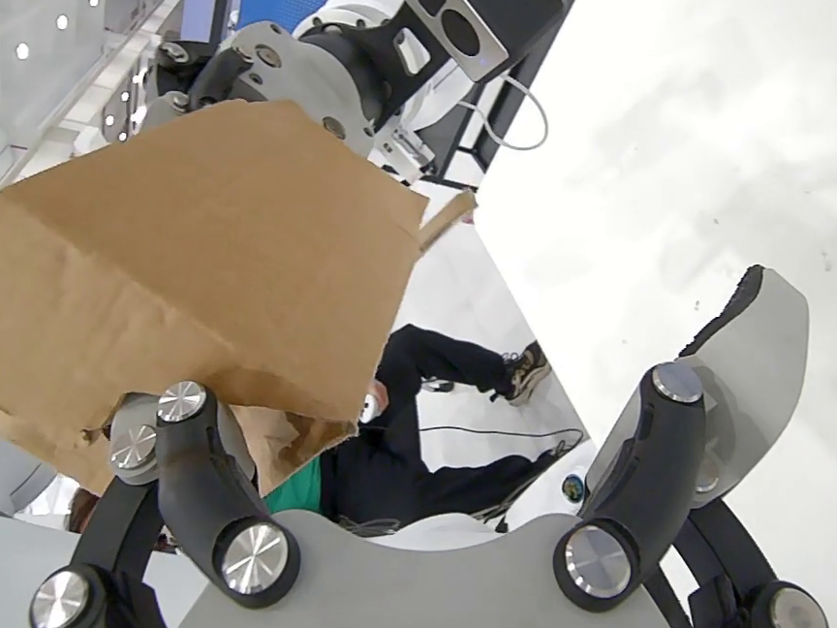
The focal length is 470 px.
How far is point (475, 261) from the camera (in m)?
2.004
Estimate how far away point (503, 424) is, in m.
1.553
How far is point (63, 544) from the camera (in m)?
0.327
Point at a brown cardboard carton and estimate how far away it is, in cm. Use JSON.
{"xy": [232, 249], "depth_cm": 11.4}
